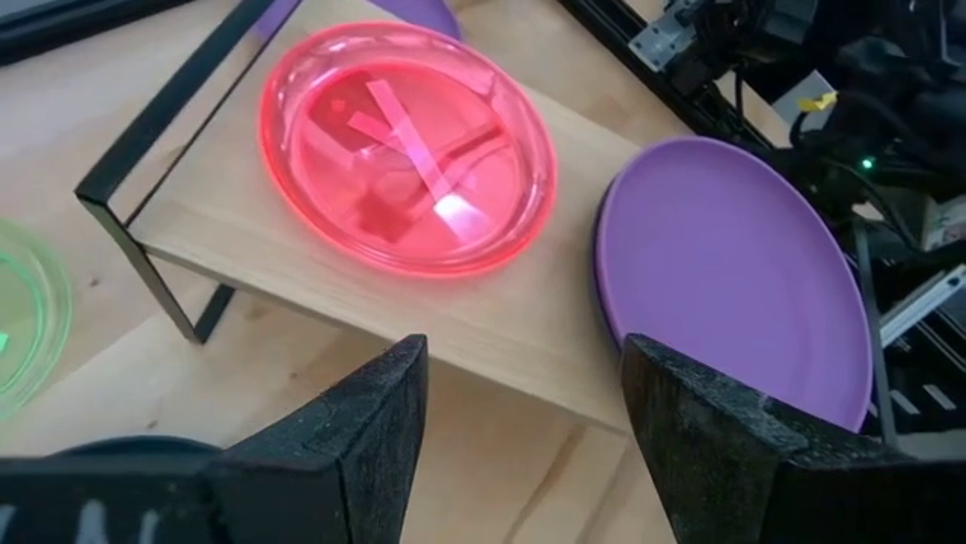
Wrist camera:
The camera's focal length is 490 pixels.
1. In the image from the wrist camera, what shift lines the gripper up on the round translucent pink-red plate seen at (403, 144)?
Roughly 56 millimeters left and 32 millimeters up.
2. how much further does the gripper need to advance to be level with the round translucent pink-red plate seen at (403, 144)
Looks like 179 millimeters.
